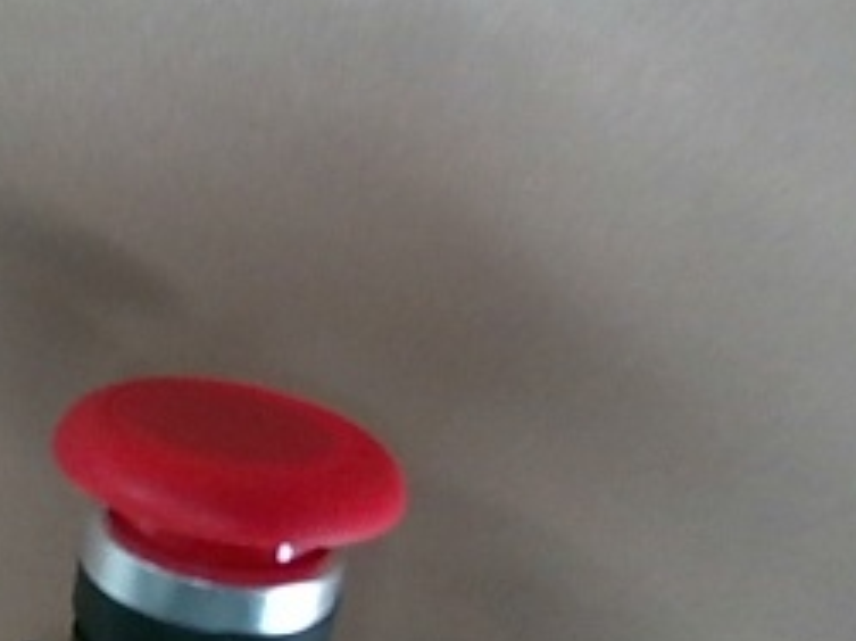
> Grasp planning: width of the red cap?
a: 0.09 m
b: 0.19 m
c: 0.04 m
c
